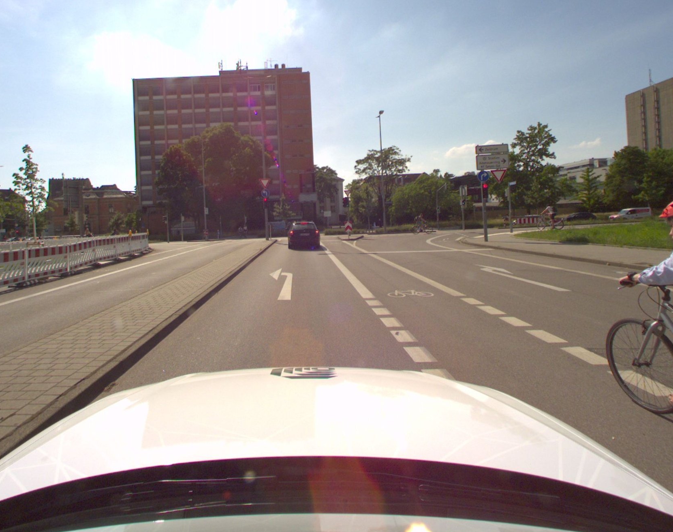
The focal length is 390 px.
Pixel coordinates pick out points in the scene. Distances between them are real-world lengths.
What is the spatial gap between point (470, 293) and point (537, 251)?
31.1 feet

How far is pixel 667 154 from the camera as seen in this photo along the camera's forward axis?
272ft

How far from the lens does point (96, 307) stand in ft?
22.9

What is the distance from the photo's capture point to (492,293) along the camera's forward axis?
816 cm

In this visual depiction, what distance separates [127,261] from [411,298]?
14789mm

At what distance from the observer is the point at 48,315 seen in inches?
254

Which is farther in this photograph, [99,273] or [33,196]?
[33,196]

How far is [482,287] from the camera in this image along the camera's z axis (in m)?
8.84

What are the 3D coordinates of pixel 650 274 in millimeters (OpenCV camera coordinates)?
(2046, 39, 2840)

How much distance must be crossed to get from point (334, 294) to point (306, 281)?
6.16 feet

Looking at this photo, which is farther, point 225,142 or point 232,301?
point 225,142

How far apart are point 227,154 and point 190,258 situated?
171ft

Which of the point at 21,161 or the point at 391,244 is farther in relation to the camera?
the point at 391,244

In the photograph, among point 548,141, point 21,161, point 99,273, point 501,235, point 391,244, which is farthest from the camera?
point 548,141

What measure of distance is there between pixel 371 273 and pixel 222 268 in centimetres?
434

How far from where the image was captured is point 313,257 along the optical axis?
15931 mm

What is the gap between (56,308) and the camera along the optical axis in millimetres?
7034

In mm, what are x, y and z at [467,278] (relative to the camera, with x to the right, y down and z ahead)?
(3114, 269, 9971)

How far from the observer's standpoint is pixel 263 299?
24.8ft

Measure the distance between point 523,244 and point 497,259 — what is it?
5.30 meters

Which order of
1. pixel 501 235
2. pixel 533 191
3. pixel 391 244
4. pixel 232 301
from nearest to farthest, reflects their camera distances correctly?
pixel 232 301
pixel 391 244
pixel 501 235
pixel 533 191

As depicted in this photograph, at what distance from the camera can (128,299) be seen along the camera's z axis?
23.2ft

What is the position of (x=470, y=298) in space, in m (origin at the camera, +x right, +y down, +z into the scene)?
(2.42, 0.56, 7.64)
